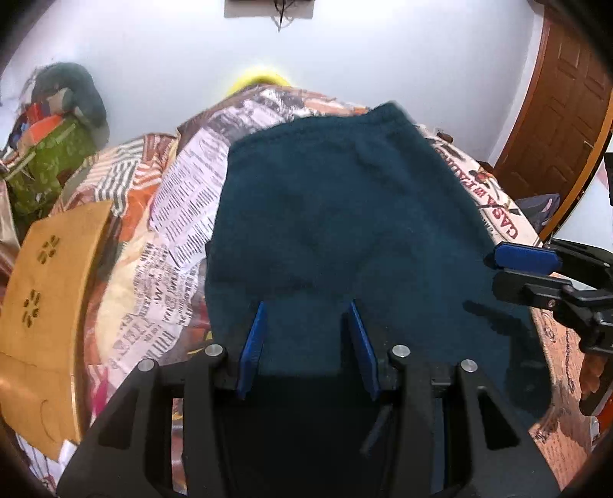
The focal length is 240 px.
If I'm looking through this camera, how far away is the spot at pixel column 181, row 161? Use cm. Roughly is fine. 36 centimetres
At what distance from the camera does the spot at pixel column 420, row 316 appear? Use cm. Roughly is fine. 11 centimetres
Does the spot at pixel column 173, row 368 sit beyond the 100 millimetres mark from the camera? no
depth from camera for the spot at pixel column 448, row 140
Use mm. 721 millimetres
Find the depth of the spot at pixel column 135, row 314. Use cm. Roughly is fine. 20 centimetres
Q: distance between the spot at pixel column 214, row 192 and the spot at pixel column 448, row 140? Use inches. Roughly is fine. 34 inches
